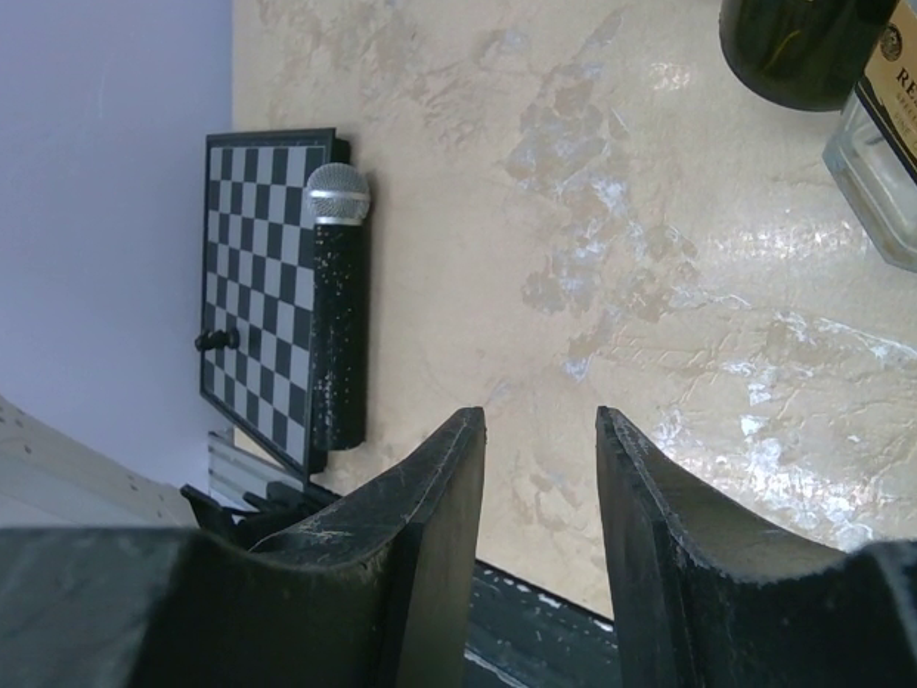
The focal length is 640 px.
**Question:** What's the grasp width for the microphone at (335,189)?
**Answer:** ~0.042 metres

**Question:** The length of the microphone at (335,189) is what?
**Answer:** ~0.230 metres

**Question:** Compare the depth of the dark wine bottle at (802,24) and the microphone at (335,189); which is closer to the camera?
**Answer:** The dark wine bottle

**Question:** Estimate the true distance between the microphone at (335,189) and the dark wine bottle at (802,24).
**Answer:** ~0.379 metres

